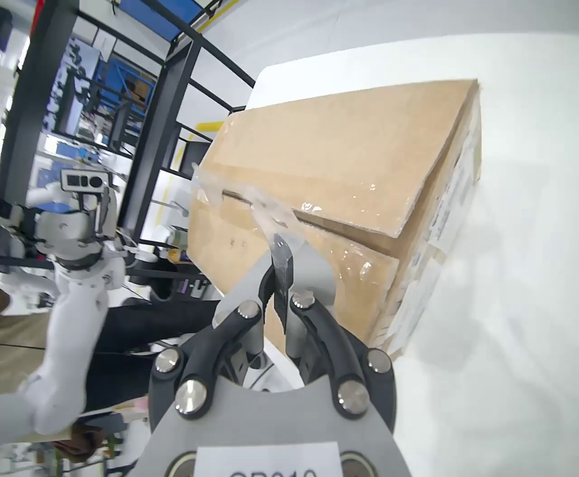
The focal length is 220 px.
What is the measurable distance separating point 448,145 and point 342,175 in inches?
2.83

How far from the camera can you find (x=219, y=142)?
336mm

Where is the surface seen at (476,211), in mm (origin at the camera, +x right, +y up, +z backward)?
(223, 32, -244)

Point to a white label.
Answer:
(457,198)

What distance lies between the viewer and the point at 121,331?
2.369 feet

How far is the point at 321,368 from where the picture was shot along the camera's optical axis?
7.2 cm

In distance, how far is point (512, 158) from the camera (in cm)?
22.5

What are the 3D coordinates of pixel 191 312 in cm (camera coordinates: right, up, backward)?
(-37.2, -29.9, -87.7)

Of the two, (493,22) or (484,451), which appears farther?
(493,22)

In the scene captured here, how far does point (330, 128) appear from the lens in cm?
19.6

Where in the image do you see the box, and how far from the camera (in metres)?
[344,149], 0.181 metres

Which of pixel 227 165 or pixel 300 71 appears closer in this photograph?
pixel 227 165

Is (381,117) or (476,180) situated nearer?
(381,117)

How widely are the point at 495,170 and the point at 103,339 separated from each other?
1.027 meters

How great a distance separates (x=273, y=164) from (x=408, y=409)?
0.331 m

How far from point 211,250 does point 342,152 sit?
21.1 centimetres

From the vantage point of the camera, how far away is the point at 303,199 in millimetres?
192

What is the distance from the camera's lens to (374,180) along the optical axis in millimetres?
155

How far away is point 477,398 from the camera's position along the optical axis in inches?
8.54
